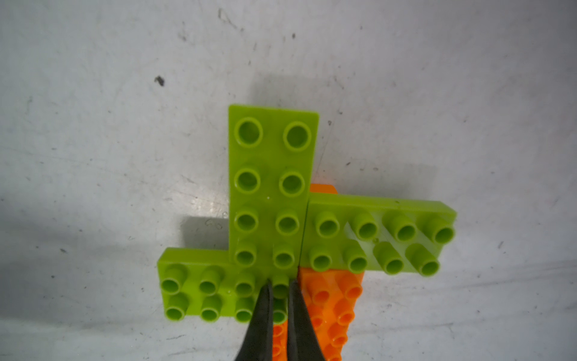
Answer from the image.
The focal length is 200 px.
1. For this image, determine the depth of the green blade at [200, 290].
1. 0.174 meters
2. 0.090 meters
2
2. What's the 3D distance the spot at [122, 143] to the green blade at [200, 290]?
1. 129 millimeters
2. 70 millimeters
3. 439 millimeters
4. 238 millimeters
2
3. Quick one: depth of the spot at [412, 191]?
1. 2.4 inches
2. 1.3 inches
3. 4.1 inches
3
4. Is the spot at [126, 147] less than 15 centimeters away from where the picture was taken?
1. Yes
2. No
1
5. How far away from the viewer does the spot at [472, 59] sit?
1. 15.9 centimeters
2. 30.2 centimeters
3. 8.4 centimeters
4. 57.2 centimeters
3
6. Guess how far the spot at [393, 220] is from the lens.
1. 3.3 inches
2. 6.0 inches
1
